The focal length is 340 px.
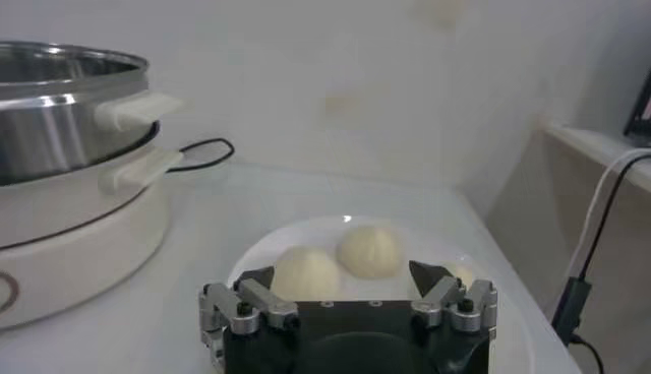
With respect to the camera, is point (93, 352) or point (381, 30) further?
point (381, 30)

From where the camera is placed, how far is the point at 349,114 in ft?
2.061

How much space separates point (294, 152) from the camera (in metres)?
0.662

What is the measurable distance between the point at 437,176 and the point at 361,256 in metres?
0.323

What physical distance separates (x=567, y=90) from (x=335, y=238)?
1.675ft

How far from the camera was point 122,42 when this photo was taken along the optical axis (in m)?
0.591

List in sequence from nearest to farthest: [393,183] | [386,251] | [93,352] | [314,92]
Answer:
[93,352], [386,251], [314,92], [393,183]

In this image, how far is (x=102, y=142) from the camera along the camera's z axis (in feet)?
0.981

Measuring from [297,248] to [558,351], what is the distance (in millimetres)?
311

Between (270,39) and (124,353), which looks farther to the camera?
(270,39)

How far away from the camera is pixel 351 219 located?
491 mm

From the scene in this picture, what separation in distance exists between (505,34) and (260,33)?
416 millimetres

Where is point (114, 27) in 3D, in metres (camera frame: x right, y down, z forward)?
(-0.374, -0.290, 0.581)

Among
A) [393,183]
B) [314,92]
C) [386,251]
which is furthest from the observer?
[393,183]

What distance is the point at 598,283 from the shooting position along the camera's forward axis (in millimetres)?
737

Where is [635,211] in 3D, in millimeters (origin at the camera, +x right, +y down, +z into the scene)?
(611, 37, 660)

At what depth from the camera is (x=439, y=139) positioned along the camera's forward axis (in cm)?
64.7

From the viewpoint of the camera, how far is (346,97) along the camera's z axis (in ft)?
2.015

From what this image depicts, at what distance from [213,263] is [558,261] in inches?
30.13

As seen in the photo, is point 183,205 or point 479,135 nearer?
point 183,205

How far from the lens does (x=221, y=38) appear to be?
57.7 centimetres

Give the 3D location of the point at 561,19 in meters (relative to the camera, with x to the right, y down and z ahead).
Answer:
(0.392, -0.291, 0.555)

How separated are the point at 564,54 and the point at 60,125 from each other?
0.725 m
